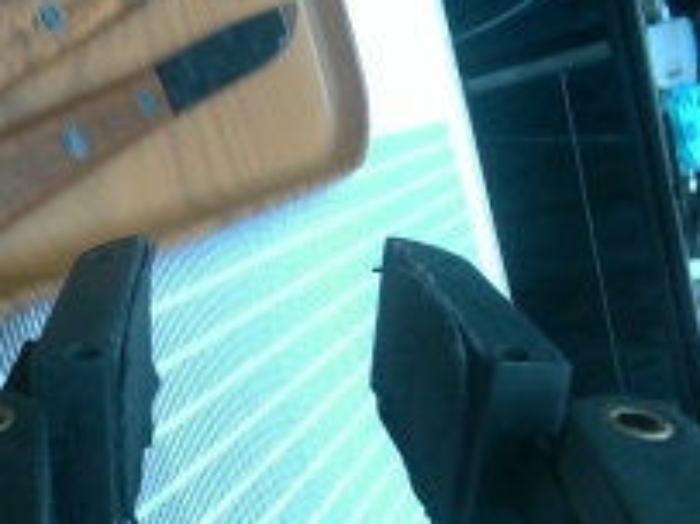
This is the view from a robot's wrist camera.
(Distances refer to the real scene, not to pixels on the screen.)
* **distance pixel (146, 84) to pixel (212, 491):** 3.8 inches
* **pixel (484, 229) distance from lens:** 17.5 inches
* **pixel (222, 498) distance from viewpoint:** 7.1 inches
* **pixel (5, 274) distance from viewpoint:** 4.9 inches
